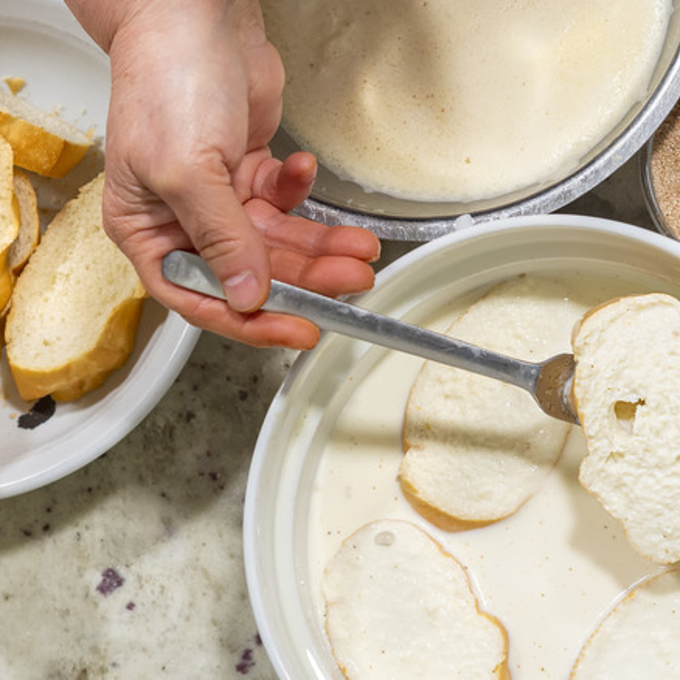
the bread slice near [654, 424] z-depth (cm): 64.4
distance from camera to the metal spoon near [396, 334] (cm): 65.3
